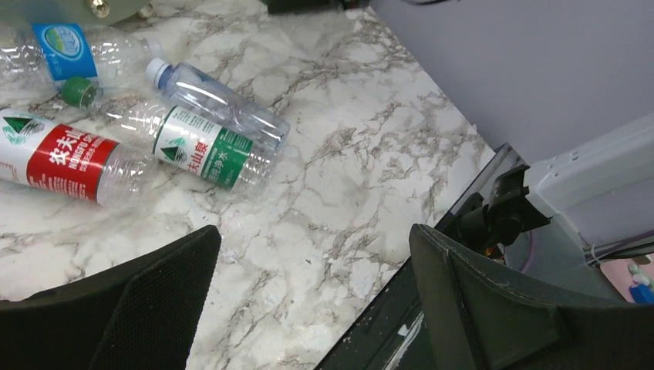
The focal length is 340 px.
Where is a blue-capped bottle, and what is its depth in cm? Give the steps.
Pixel: (191, 90)
Opposite edges: (147, 67), (286, 136)
Apparent size = √((286 − 147)² + (136 − 67)²) = 155 px
Actual size ≈ 18.2 cm
Distance = focal length × actual size / apparent size = 340 × 18.2 / 155 = 39.9 cm
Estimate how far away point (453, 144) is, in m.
0.672
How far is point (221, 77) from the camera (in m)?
0.480
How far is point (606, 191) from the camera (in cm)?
38.4
